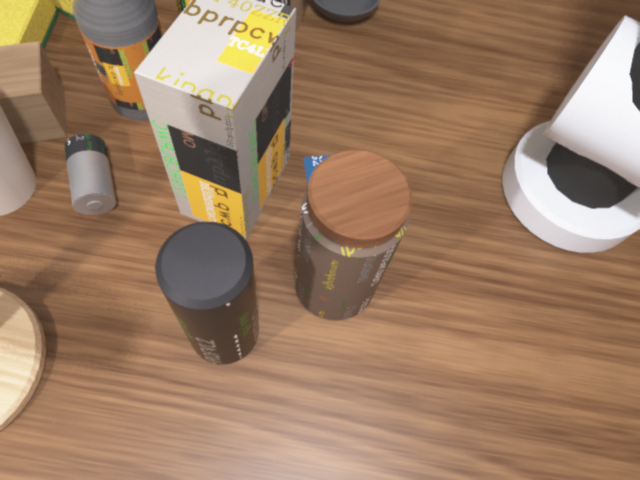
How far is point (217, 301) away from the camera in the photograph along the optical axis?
26.8 centimetres

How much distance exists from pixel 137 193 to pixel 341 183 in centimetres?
22.9

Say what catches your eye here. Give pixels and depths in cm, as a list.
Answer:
- can (211, 289): 26.9 cm
- jar (349, 231): 27.9 cm

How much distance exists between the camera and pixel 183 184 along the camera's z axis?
0.388 meters

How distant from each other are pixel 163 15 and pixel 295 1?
0.484ft

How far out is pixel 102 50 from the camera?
1.328 feet

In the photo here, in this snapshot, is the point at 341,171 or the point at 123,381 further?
the point at 123,381

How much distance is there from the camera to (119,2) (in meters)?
0.380

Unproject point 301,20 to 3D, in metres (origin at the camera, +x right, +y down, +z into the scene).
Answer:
(-0.020, -0.237, 0.548)

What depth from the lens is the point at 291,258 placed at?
0.428 m

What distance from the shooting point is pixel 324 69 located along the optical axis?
527 millimetres

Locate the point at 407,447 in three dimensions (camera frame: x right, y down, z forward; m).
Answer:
(0.063, 0.150, 0.368)

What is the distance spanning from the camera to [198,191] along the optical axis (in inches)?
15.28

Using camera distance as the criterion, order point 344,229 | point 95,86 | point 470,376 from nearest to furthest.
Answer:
point 344,229 → point 470,376 → point 95,86

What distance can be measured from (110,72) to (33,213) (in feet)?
0.442

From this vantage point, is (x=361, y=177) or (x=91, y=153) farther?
(x=91, y=153)

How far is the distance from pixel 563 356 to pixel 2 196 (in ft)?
1.526

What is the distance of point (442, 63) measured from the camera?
545mm
